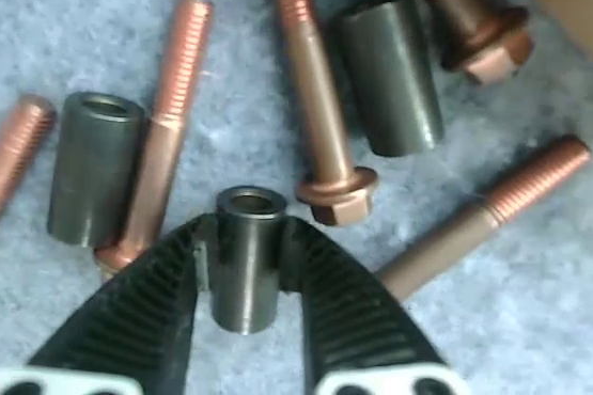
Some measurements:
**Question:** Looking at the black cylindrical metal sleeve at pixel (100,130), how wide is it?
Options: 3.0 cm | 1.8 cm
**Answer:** 1.8 cm

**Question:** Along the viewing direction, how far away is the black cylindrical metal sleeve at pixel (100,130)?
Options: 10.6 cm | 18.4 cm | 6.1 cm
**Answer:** 10.6 cm

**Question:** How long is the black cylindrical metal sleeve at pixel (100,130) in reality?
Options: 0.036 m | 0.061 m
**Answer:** 0.036 m

